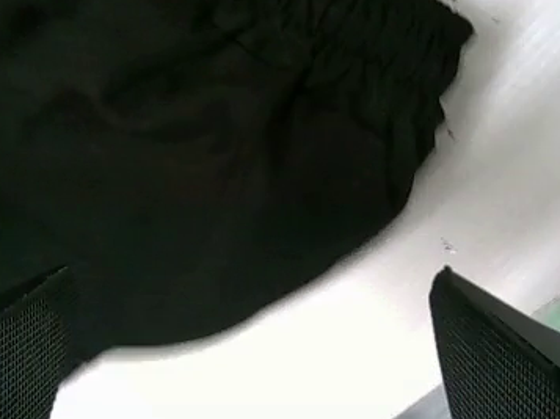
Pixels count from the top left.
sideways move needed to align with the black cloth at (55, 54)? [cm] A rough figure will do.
left: 8
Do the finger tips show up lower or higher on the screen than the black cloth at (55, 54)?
lower
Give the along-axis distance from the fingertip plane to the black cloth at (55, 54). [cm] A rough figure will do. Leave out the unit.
12
